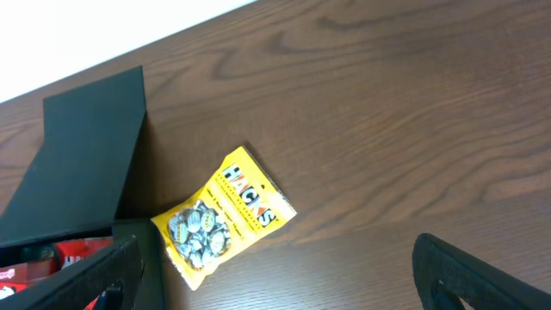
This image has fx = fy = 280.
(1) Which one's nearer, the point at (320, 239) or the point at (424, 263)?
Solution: the point at (424, 263)
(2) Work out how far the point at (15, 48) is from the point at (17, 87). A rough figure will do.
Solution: 0.10 m
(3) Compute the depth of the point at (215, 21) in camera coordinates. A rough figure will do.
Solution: 0.43 m
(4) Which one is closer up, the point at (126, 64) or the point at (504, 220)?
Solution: the point at (504, 220)
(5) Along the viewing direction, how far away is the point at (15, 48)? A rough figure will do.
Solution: 0.42 m
